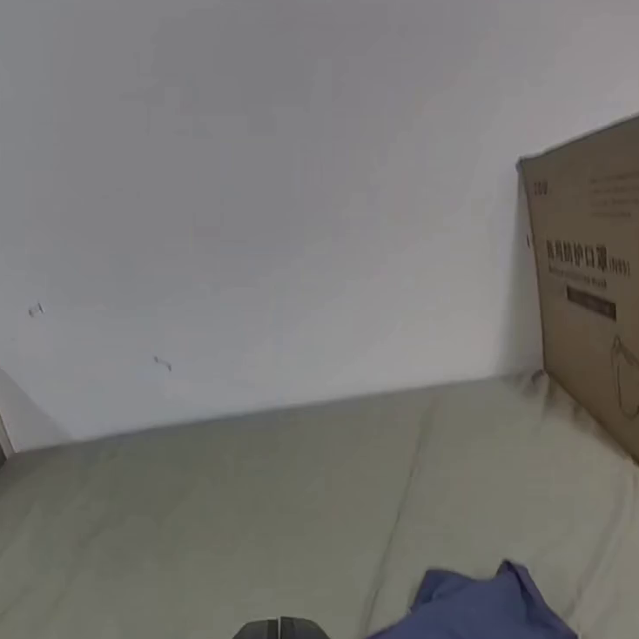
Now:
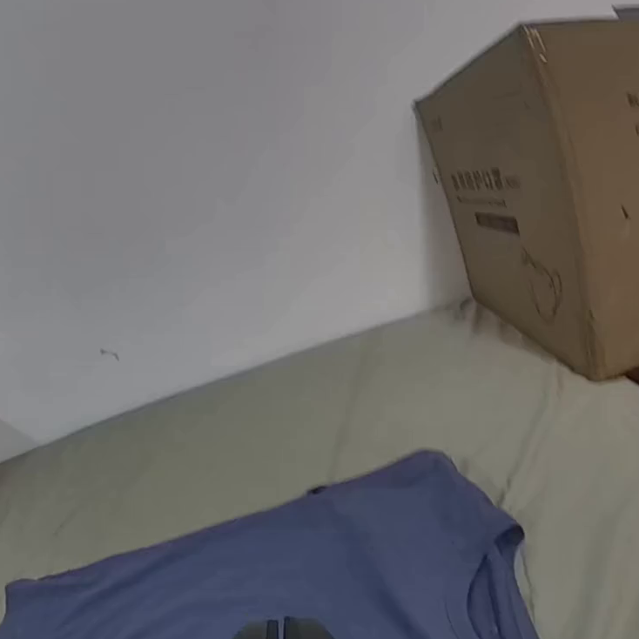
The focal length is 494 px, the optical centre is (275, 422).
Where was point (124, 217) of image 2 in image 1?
[203, 224]
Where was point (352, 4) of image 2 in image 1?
[471, 48]
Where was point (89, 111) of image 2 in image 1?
[185, 109]
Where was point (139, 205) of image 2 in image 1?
[221, 216]
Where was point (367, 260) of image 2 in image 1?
[446, 315]
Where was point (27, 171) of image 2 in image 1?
[110, 159]
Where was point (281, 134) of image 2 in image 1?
[380, 169]
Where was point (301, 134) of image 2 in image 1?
[401, 172]
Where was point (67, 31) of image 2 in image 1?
[175, 22]
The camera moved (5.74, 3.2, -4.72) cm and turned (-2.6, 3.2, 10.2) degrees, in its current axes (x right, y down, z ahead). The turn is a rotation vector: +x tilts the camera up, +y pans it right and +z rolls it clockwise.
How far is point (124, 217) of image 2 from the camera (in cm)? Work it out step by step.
Same point in image 1: (203, 224)
Lens distortion: too large to triangulate
Depth by eye ≈ 110.8 cm
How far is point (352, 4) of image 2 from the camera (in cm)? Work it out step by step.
Same point in image 1: (471, 48)
Lens distortion: too large to triangulate
Depth by eye ≈ 87.6 cm
